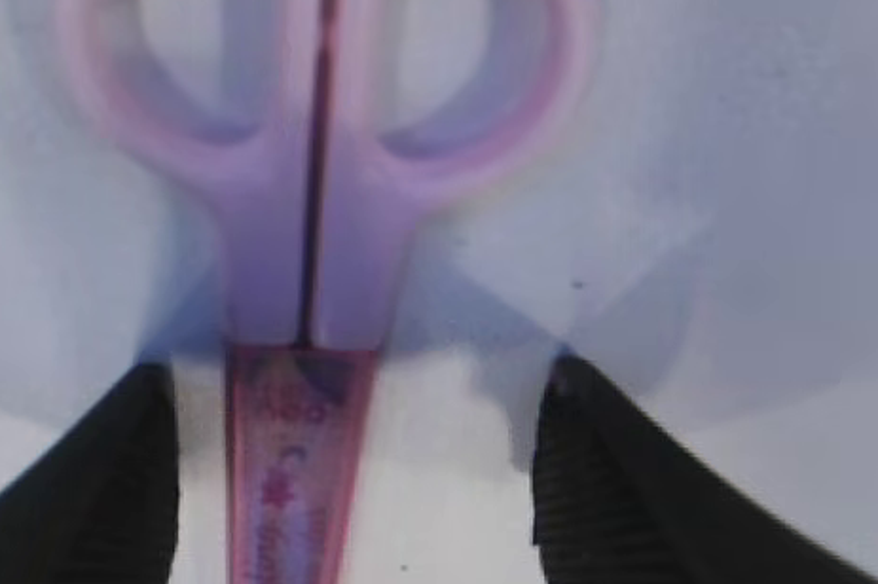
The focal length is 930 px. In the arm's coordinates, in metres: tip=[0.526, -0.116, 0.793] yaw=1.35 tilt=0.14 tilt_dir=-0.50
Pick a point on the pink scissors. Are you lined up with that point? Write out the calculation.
Pink scissors: pixel (315, 249)
Spot straight below the gripper: (350, 389)
Offset right in the picture ≈ -0.004 m
Offset up in the picture ≈ 0.025 m
Picture right, in the arm's axes = (cos(yaw), sin(yaw)) = (cos(1.35), sin(1.35)) = (0.219, 0.976)
Picture up, in the arm's axes = (-sin(yaw), cos(yaw)) = (-0.976, 0.219)
Move = offset right × picture right + offset up × picture up = -0.004 × (0.219, 0.976) + 0.025 × (-0.976, 0.219) = (-0.025, 0.002) m
New position = tip + move = (0.526, -0.116) + (-0.025, 0.002) = (0.501, -0.114) m
Length of the move = √((-0.025)² + 0.002²) = 0.025 m
Lined up (within 0.02 m)? 0.025 ≥ 0.02, so no
